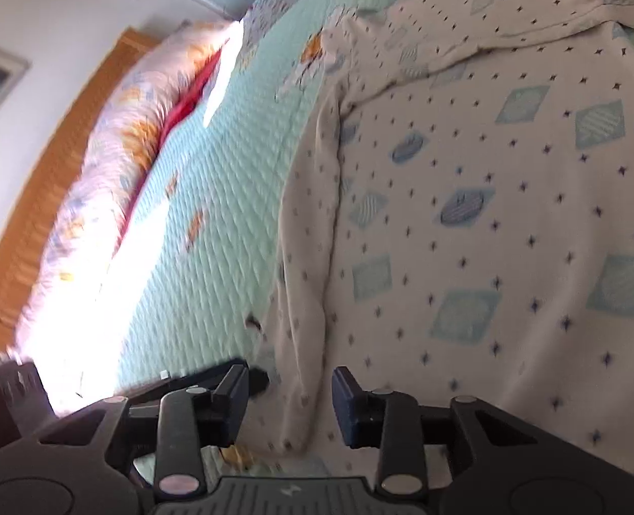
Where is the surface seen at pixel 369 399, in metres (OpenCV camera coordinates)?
(0.016, 0.041, 0.105)

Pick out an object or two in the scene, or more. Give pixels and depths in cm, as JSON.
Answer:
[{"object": "wooden headboard", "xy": [38, 197], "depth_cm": 128.0}]

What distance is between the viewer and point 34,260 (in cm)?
123.5

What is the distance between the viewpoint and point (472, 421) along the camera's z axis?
0.263 ft

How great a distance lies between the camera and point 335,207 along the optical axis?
0.949ft

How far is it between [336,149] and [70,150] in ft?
5.250

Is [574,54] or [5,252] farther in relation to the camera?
[5,252]

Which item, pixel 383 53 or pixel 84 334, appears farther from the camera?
pixel 84 334

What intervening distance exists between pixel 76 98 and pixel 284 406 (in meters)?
1.866

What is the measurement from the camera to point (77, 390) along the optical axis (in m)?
0.948

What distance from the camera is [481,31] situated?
0.227 m

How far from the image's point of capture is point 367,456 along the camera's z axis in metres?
0.171

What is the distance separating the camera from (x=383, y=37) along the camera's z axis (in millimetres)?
341

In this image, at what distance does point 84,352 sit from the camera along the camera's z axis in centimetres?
98.0

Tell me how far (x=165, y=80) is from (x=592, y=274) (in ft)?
5.037

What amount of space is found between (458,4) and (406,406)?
0.326 meters

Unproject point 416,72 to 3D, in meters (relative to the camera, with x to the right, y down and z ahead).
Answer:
(0.081, -0.148, 0.272)

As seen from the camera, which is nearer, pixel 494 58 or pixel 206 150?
pixel 494 58
